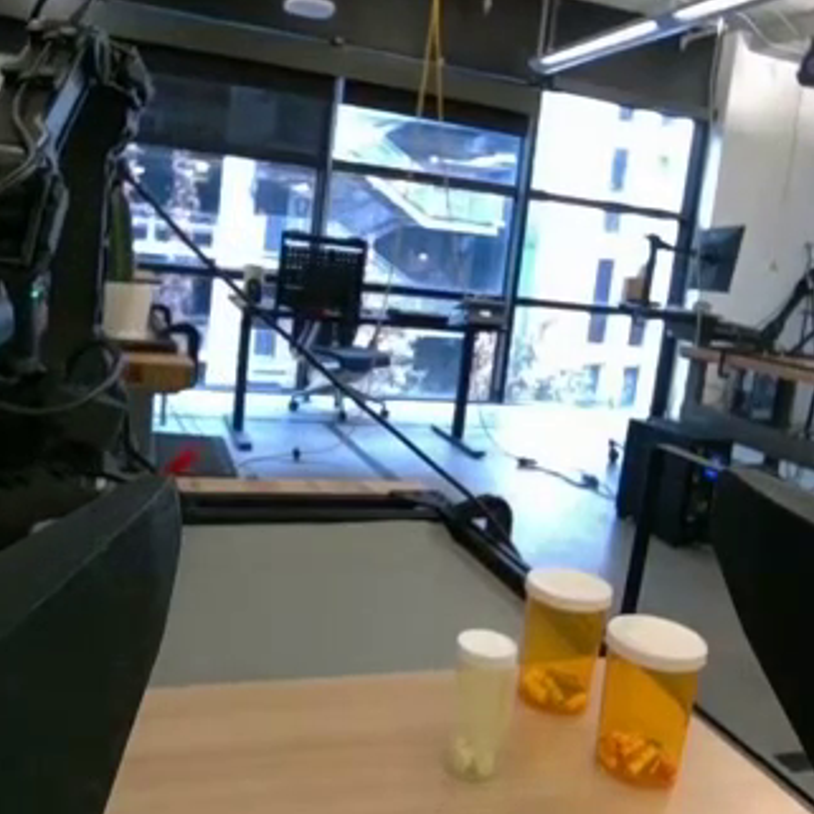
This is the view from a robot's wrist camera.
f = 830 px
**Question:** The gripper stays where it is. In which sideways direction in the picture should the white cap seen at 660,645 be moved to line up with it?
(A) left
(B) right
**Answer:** A

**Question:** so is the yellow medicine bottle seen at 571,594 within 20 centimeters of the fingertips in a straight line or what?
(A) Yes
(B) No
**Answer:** B

